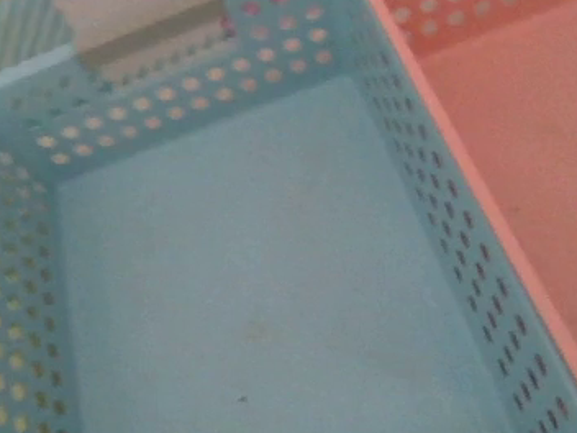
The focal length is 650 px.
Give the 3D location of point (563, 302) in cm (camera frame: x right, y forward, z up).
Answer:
(12.0, 29.0, -3.8)

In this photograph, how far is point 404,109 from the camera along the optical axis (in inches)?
11.28

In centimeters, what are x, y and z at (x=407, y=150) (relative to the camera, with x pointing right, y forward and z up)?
(5.5, 30.5, 3.0)

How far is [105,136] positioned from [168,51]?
0.066 metres

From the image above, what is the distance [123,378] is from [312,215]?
4.98 inches

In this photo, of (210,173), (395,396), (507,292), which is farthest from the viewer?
(210,173)

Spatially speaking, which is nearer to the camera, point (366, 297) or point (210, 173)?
point (366, 297)

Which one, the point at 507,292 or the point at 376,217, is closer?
the point at 507,292

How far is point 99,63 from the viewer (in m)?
0.329

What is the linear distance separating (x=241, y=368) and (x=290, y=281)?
0.162 ft

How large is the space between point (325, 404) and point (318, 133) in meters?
0.149

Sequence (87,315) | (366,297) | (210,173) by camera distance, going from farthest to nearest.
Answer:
(210,173) → (87,315) → (366,297)

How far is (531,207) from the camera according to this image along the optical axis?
31.6cm

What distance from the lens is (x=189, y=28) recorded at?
32.6cm

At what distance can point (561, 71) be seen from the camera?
0.351 metres

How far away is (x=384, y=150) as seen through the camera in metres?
0.347

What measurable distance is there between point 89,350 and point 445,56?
25.1 centimetres

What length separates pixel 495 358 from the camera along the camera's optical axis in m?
0.263

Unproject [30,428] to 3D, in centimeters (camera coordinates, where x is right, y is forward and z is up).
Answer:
(-11.1, 26.4, -9.1)

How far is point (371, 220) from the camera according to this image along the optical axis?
328 mm

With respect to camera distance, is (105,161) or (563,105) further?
(105,161)

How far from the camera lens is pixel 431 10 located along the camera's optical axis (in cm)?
34.9

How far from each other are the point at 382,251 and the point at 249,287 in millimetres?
68
